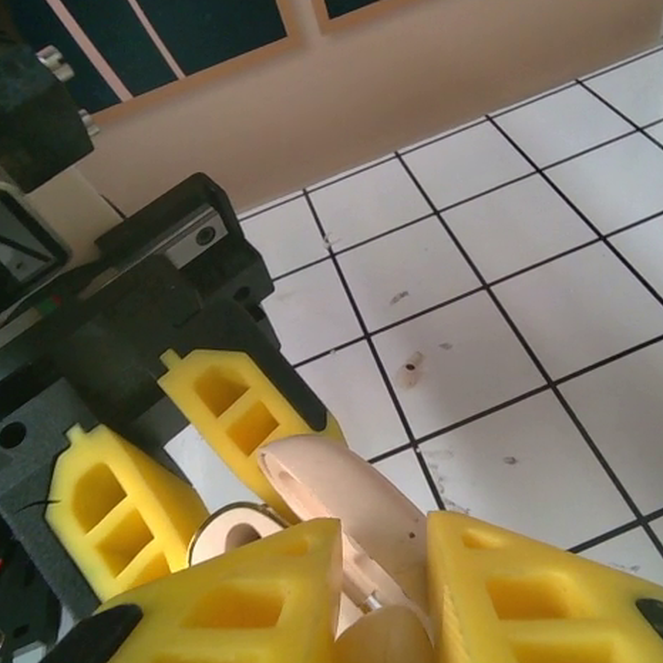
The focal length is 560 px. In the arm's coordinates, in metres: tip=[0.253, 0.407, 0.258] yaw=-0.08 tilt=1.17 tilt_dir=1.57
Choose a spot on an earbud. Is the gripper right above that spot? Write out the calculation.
Earbud: at (393, 648)
Going straight down, the gripper lands at: (383, 544)
Gap right in the image ≈ 0.002 m
Gap up in the image ≈ -0.017 m
Image right, in the arm's axes = (cos(yaw), sin(yaw)) = (cos(-0.08), sin(-0.08)) = (0.997, -0.080)
Image up, in the arm's axes = (-sin(yaw), cos(yaw)) = (0.080, 0.997)
Move = gap right × image right + gap up × image up = 0.002 × (0.997, -0.080) + (-0.017) × (0.080, 0.997) = (0.001, -0.017) m
Target = tip + move = (0.253, 0.407) + (0.001, -0.017) = (0.254, 0.390) m
Distance to move = √(0.001² + (-0.017)²) = 0.017 m
Lined up (within 0.02 m)? 0.017 < 0.02, so yes
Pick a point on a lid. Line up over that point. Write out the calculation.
Lid: at (343, 495)
Going straight down, the gripper lands at: (383, 544)
Gap right in the image ≈ -0.007 m
Gap up in the image ≈ 0.009 m
Image right, in the arm's axes = (cos(yaw), sin(yaw)) = (cos(-0.08), sin(-0.08)) = (0.997, -0.080)
Image up, in the arm's axes = (-sin(yaw), cos(yaw)) = (0.080, 0.997)
Move = gap right × image right + gap up × image up = -0.007 × (0.997, -0.080) + 0.009 × (0.080, 0.997) = (-0.006, 0.010) m
Target = tip + move = (0.253, 0.407) + (-0.006, 0.010) = (0.247, 0.417) m
Distance to move = √((-0.006)² + 0.010²) = 0.012 m
Lined up before moving (within 0.02 m)? 0.012 < 0.02, so yes
